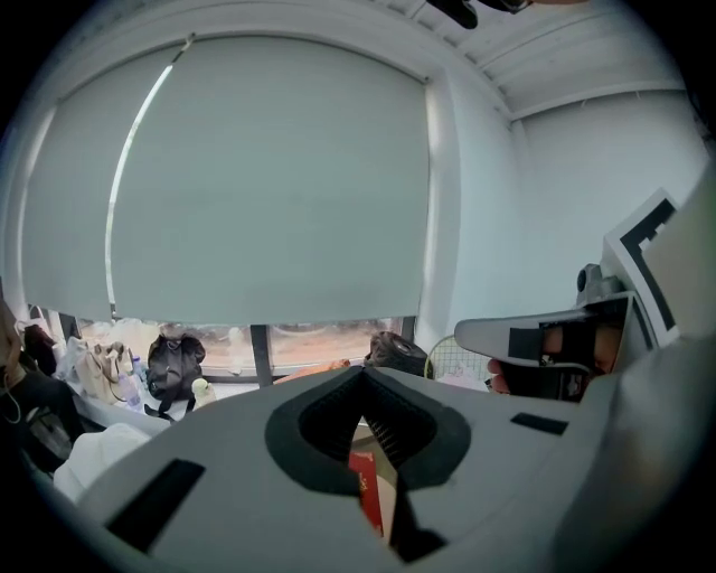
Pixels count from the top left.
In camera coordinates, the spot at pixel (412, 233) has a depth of 91.3 centimetres.
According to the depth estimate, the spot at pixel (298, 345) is 94.1 centimetres from the camera.
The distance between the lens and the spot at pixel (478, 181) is 80.4 centimetres.
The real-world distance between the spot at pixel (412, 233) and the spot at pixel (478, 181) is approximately 54.1 centimetres.
